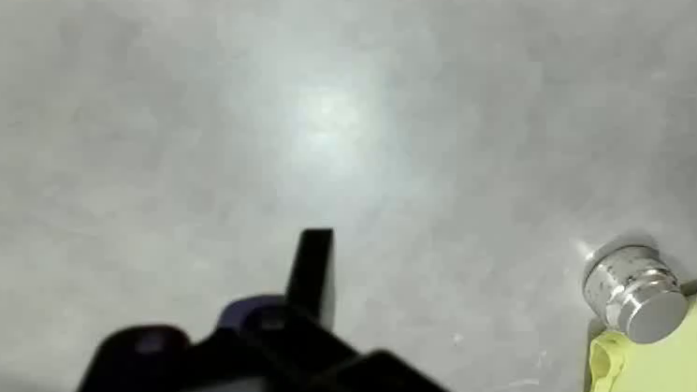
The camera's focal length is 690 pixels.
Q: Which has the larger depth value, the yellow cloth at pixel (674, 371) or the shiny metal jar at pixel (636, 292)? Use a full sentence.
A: Of the yellow cloth at pixel (674, 371) and the shiny metal jar at pixel (636, 292), the more remote from the camera is the yellow cloth.
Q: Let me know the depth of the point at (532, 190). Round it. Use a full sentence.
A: The point at (532, 190) appears at a camera distance of 23 inches.
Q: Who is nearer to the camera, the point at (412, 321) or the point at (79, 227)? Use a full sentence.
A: The nearer to the camera, of the point at (412, 321) and the point at (79, 227), is the point at (79, 227).
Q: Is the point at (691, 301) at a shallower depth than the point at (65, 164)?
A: No.
